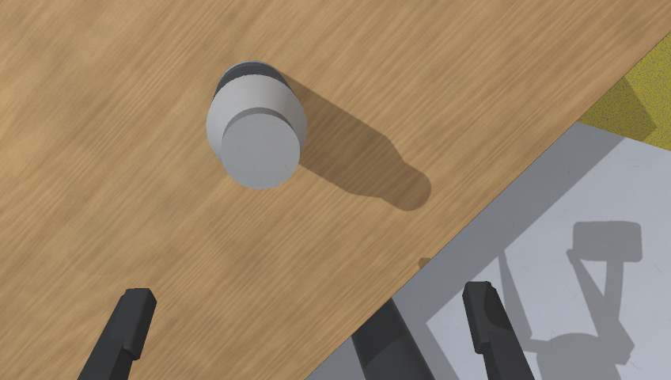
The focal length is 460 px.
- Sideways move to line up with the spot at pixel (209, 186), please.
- 8 centimeters to the left
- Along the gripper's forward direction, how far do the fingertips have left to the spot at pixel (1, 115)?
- approximately 16 centimeters
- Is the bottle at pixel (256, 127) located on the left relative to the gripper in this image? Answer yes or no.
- yes
